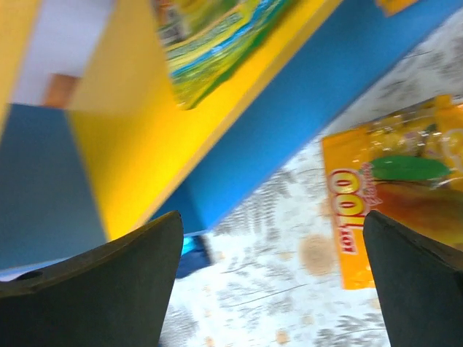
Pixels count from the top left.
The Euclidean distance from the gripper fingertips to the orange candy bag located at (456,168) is 0.15 m.
